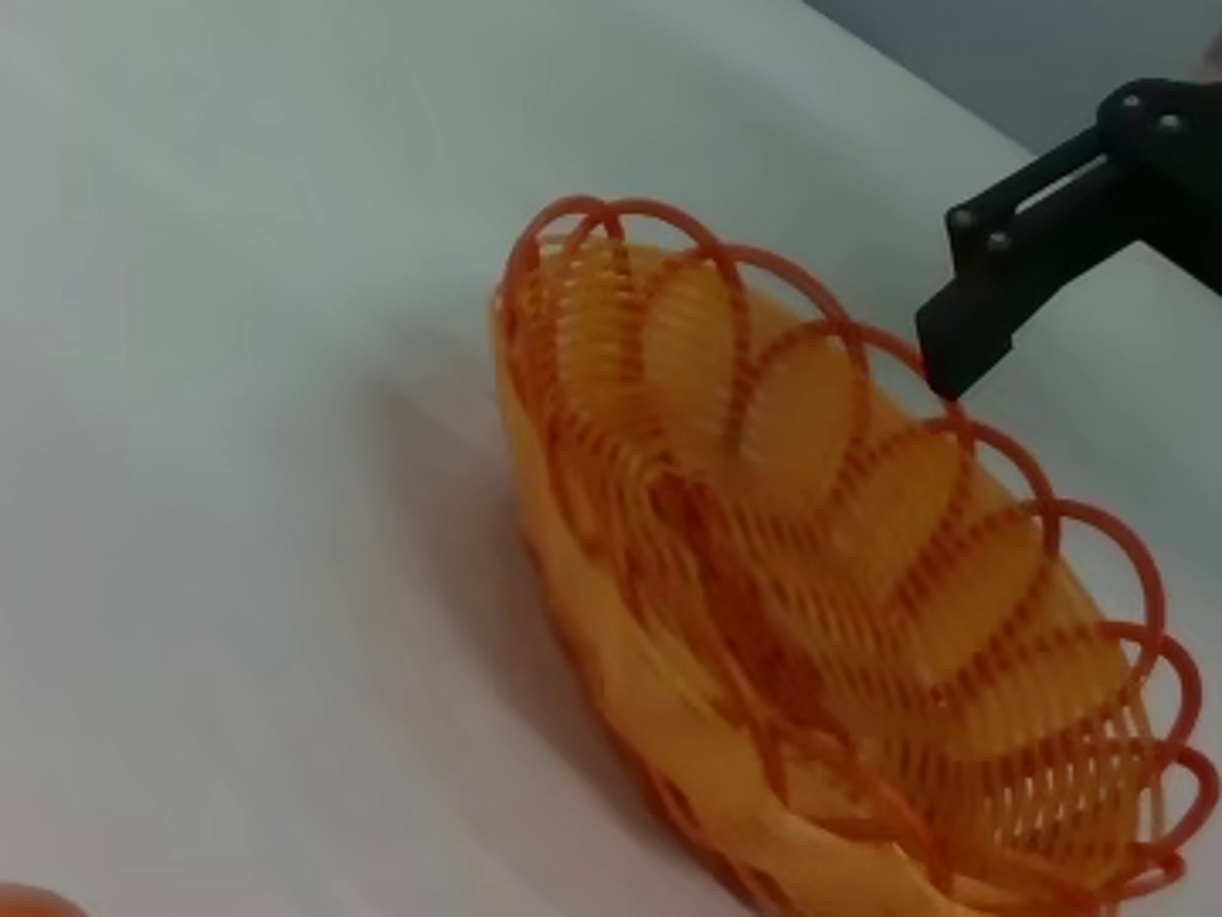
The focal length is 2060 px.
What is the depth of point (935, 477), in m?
0.42
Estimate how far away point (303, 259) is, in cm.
45.6
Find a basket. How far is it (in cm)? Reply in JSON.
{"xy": [853, 674], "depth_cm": 39.7}
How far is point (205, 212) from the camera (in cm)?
45.3
